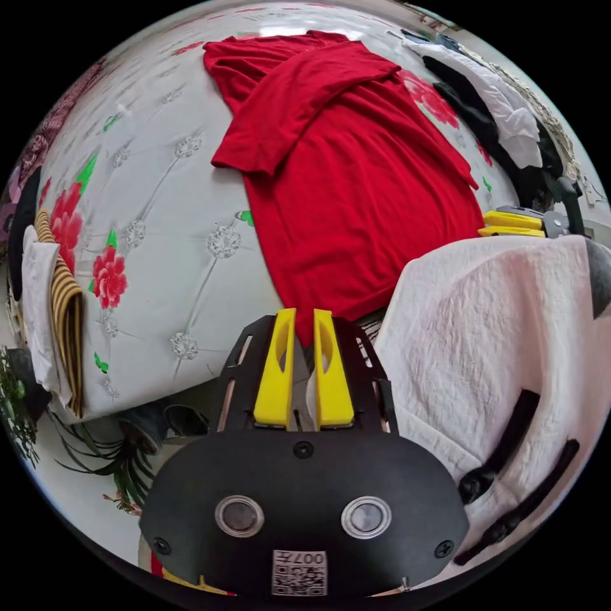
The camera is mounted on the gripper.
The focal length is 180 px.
The image puts the spot at pixel x=316, y=272 at a depth of 15.3 centimeters.
The estimated depth of the spot at pixel x=182, y=426 from the camera is 58.6 centimeters.
From the camera's viewpoint, the farther of the spot at pixel x=387, y=226 and the spot at pixel x=199, y=240 is the spot at pixel x=387, y=226.
The estimated depth of the spot at pixel x=337, y=329 from the camera is 10.2 centimeters.
The z-distance from the camera to the spot at pixel x=270, y=377 is 7.4 centimeters.
From the look of it, the spot at pixel x=277, y=163 is 13.0 centimeters from the camera.
